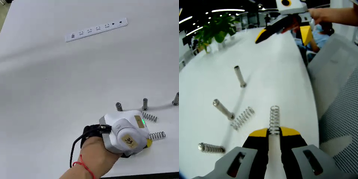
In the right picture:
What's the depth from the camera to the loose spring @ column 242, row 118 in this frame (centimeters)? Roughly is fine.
14

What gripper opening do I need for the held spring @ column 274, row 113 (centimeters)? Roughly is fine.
2

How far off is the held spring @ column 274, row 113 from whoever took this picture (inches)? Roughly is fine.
6

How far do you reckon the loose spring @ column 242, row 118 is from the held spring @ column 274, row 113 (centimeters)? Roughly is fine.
6

